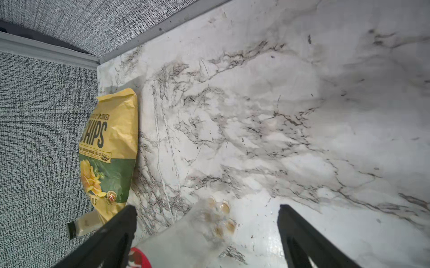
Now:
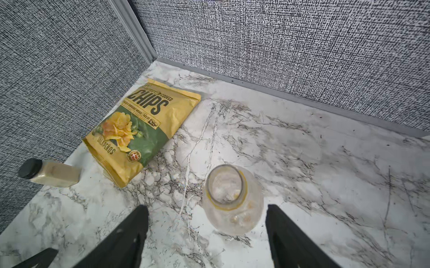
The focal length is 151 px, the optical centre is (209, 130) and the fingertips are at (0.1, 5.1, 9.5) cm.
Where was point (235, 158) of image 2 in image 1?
[196, 151]
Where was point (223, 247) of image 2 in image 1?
[219, 264]
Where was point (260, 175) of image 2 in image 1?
[229, 166]
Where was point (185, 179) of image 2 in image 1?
[165, 194]
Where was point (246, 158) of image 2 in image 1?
[207, 145]
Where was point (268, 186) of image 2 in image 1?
[243, 179]
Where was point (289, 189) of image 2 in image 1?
[274, 176]
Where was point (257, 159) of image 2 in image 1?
[218, 142]
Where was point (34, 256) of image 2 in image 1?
out of view
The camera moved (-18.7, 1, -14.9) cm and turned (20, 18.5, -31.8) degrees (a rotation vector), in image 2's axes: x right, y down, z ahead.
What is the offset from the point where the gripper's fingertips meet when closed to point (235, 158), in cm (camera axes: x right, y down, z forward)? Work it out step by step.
In image 1: (196, 151)
Lens distortion: small
With the camera's turn undone = (196, 151) rotated by (-20, -18.5, 31.8) degrees = (113, 185)
Shift in x = 113 - 235 = -122 px
Pixels from centre = 113 - 209 = -96 px
Depth = (focal length × move right - pixels from centre × move ahead) / shift = (151 × (-18.7) - (-96) × (-14.9)) / (-122) = (-2823.7 - 1430.4) / (-122) = -4254.1 / (-122) = 34.9 cm
Right of the camera ≈ 6.1 cm
Down from the camera ≈ 6.1 cm
Offset = (right, down, depth) - fingertips = (6.1, 6.1, 34.9) - (0.1, 5.1, 9.5) = (6.0, 1.0, 25.4) cm
Between the fingers? no
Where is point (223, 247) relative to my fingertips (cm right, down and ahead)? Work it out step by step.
In image 1: (219, 264)
Lens distortion: small
With the camera's turn undone = (219, 264) rotated by (-20, -18.5, 31.8) degrees = (5, 400)
Shift in x = 5 - 223 = -218 px
Pixels from centre = 5 - 209 = -204 px
Depth = (focal length × move right - pixels from centre × move ahead) / shift = (151 × (-18.7) - (-204) × (-14.9)) / (-218) = (-2823.7 - 3039.6) / (-218) = -5863.3 / (-218) = 26.9 cm
Right of the camera ≈ 2.5 cm
Down from the camera ≈ 19.7 cm
Offset = (right, down, depth) - fingertips = (2.5, 19.7, 26.9) - (0.1, 5.1, 9.5) = (2.4, 14.6, 17.4) cm
Between the fingers? no
